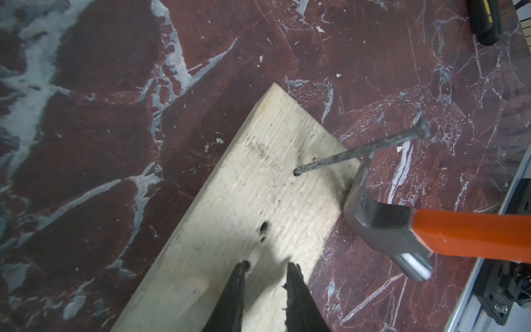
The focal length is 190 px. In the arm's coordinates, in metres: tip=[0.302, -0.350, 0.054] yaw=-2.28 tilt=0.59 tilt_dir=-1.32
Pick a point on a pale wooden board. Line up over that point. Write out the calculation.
Pale wooden board: at (229, 215)
Where the gripper would land: (260, 264)
Offset right in the picture ≈ -0.016 m
Offset up in the picture ≈ 0.027 m
Picture right, in the arm's axes = (cos(yaw), sin(yaw)) = (cos(-2.28), sin(-2.28)) = (-0.651, -0.759)
Picture up, in the arm's axes = (-sin(yaw), cos(yaw)) = (0.759, -0.651)
Move = offset right · picture right + offset up · picture up = -0.016 · (-0.651, -0.759) + 0.027 · (0.759, -0.651) = (0.031, -0.005) m
Goal = tip + move = (0.302, -0.350) + (0.031, -0.005) = (0.333, -0.355) m
Distance to move = √(0.031² + (-0.005)²) = 0.031 m
Lined up already (within 0.02 m)? 0.031 ≥ 0.02, so no
